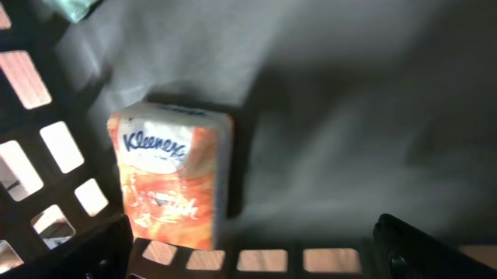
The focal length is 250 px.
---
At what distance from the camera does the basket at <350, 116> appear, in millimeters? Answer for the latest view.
119
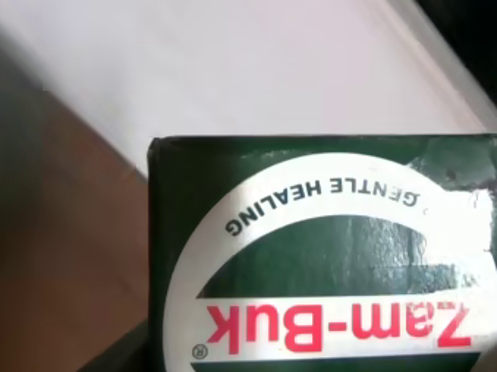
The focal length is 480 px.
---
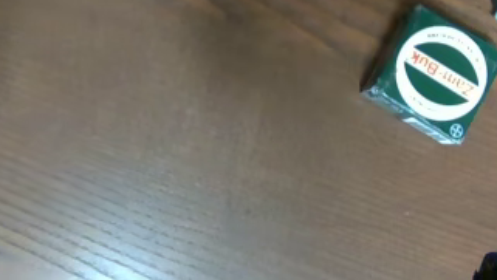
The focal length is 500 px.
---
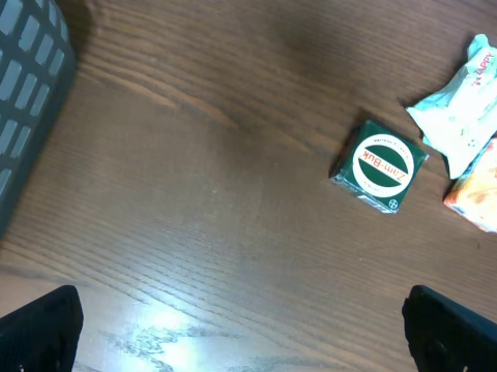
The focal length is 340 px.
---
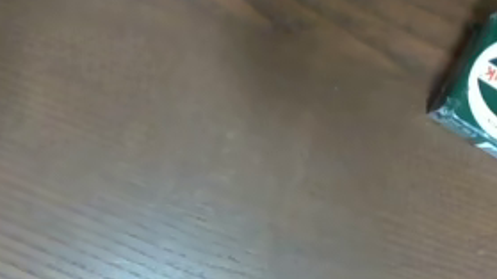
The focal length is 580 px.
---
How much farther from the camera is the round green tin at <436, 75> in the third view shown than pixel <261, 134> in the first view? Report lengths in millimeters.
169
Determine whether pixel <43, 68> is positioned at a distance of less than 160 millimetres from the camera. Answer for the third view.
No
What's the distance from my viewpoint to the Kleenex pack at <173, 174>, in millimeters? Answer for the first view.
117
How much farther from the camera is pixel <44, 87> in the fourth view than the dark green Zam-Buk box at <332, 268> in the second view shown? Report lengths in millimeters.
183
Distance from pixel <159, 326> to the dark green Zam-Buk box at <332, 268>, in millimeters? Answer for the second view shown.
27
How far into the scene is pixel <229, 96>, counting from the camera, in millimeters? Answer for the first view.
128
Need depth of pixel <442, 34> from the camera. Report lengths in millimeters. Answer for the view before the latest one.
342
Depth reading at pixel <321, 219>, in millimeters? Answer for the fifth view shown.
315
